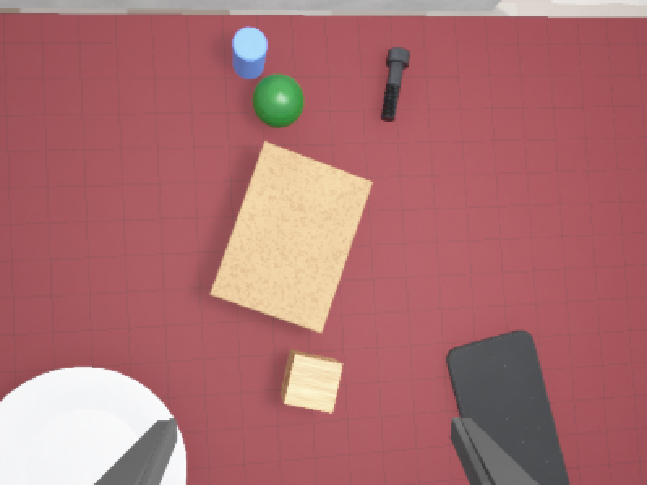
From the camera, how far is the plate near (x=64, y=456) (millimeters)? Roughly 405 millimeters.
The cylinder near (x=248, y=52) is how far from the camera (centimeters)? About 42.0 centimeters from the camera.
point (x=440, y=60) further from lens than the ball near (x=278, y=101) yes
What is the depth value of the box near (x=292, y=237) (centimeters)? Depth: 41.3 centimeters.
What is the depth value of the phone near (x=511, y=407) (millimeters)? That's 460 millimeters.
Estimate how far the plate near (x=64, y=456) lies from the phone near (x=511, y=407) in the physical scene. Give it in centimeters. Straight line: 35.1 centimeters.
